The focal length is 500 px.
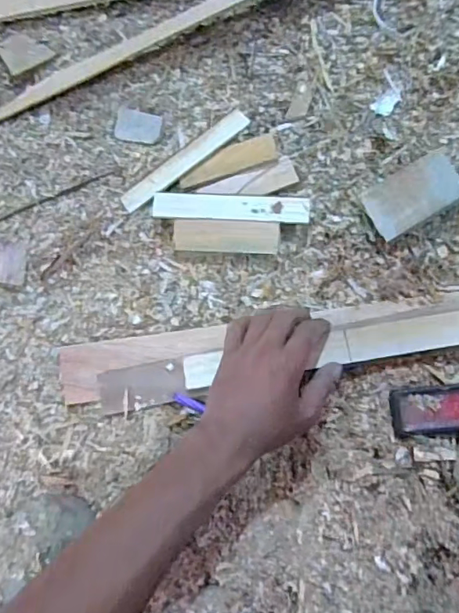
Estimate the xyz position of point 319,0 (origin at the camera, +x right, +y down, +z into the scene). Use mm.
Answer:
(96, -327, 538)

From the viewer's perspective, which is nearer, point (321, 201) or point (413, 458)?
point (413, 458)

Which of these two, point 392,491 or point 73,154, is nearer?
point 392,491

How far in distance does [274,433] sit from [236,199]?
23.0 cm

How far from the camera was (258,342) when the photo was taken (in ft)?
1.39

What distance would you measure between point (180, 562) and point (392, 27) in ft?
1.84

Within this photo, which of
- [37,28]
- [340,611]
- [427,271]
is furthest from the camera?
[37,28]

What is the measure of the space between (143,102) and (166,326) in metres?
0.24

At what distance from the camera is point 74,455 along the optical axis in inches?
18.14

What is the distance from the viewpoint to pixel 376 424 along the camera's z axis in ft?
1.50

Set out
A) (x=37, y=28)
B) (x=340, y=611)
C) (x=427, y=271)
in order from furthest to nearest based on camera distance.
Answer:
(x=37, y=28) → (x=427, y=271) → (x=340, y=611)

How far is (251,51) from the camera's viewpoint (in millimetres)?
538

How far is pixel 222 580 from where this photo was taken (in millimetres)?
447

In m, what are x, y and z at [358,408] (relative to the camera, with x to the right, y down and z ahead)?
(0.118, 0.093, 0.461)

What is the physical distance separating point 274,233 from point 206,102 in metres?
0.17

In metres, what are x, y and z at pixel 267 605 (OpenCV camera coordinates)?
(0.033, 0.262, 0.444)

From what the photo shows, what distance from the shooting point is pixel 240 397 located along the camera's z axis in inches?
16.12

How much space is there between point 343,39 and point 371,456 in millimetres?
424

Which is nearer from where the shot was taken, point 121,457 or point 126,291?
point 121,457

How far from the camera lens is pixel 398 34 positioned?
51.7 centimetres

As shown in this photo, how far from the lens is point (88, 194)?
0.52 metres

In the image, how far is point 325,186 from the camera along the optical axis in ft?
1.66

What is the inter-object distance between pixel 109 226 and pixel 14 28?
10.16 inches
